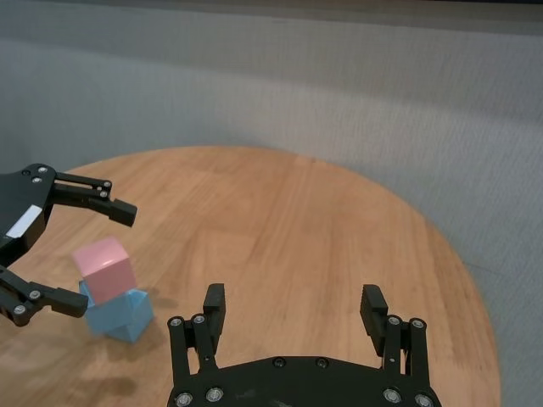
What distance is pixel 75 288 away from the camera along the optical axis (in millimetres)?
323

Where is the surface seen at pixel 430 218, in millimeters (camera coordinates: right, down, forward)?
(250, 20, 524)

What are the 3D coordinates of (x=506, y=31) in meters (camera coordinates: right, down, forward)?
(0.265, -0.196, 0.374)

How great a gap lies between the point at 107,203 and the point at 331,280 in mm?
218

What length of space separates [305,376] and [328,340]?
18.9cm

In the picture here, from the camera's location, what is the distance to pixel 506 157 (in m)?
0.43

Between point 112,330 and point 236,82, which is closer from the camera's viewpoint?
point 112,330

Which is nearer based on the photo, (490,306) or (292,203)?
(292,203)

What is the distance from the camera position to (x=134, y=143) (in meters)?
0.79

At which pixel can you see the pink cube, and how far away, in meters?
(104, 267), 0.221 meters

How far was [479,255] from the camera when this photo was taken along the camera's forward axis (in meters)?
0.51

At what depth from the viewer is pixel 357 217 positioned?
43.0cm

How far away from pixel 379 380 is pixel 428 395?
0.02m

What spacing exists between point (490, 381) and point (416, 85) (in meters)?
0.35

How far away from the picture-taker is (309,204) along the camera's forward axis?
17.85 inches

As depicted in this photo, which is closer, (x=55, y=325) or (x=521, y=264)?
(x=55, y=325)

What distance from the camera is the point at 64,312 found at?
19.9 centimetres

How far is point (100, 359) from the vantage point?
10.34 inches
